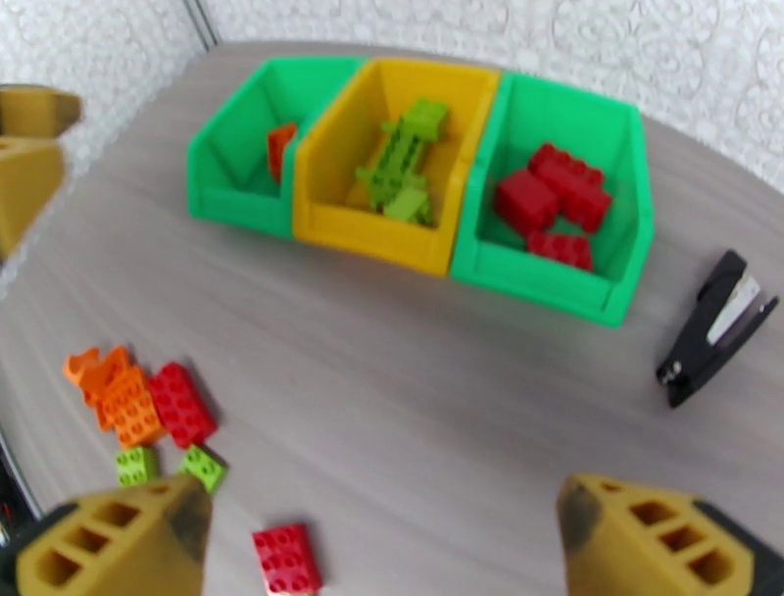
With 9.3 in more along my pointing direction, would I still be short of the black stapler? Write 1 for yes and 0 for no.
0
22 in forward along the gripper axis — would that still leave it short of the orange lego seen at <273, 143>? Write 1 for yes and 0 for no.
0
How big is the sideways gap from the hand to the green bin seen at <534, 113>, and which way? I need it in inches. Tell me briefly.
4.8 in to the right, approximately.
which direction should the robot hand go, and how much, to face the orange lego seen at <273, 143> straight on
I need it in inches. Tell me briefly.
That's 4.5 in to the left and 2.1 in up.
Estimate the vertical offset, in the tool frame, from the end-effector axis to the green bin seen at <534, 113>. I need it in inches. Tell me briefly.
It's 3.4 in up.
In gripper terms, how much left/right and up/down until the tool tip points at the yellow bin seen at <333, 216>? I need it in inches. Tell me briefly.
It needs 1.6 in to the left and 0.3 in up.
